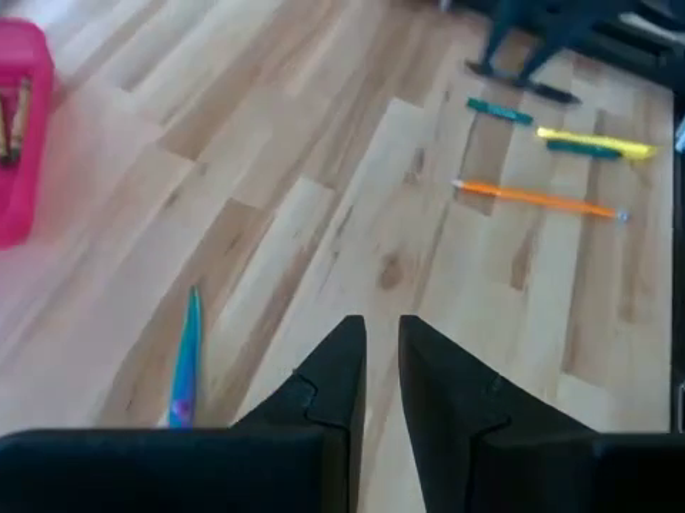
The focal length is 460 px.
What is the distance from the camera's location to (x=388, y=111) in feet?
1.573

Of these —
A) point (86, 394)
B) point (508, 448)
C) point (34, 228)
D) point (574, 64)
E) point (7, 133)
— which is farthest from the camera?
point (574, 64)

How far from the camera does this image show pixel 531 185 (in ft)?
1.524

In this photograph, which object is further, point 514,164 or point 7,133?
point 514,164

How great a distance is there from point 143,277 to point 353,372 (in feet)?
1.037

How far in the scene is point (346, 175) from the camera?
0.431 m

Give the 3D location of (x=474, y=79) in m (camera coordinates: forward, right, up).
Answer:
(0.527, 0.150, 0.203)

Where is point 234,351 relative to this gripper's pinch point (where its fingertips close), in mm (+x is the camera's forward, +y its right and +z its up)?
(228, -89, -49)

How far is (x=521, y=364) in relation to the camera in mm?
370

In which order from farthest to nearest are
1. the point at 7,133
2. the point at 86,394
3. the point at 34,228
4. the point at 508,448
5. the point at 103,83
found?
the point at 103,83
the point at 7,133
the point at 34,228
the point at 86,394
the point at 508,448

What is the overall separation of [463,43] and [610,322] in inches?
14.25

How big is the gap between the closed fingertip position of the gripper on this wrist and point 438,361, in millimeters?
29

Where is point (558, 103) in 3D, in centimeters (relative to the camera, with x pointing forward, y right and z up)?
(53.3, 25.0, 17.8)

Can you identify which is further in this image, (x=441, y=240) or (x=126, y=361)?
(x=441, y=240)

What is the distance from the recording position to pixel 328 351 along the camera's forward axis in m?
0.085

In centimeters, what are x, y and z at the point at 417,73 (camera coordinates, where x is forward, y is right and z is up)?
(51.6, 8.3, 20.5)

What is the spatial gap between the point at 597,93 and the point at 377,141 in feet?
0.985

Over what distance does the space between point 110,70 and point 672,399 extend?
58.1cm

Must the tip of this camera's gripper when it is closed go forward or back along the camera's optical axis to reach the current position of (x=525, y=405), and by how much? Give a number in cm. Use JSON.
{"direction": "back", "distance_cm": 4.4}

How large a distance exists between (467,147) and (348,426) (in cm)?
45.1

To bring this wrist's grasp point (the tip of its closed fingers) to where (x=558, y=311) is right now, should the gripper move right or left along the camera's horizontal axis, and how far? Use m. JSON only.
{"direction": "right", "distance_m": 0.177}

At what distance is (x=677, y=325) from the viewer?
0.412 meters

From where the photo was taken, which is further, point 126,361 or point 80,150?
point 80,150

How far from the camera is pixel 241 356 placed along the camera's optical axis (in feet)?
1.103

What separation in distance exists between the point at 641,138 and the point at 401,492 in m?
0.477

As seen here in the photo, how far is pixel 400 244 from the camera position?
15.94 inches

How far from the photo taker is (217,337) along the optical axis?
340mm
